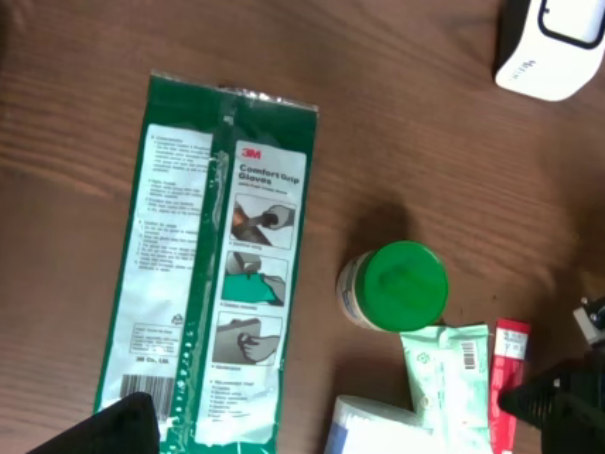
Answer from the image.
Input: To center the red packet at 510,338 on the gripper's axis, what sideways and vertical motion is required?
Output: right 155 mm, down 193 mm
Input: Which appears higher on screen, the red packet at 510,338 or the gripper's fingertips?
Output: the red packet at 510,338
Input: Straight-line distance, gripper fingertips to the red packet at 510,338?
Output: 380 mm
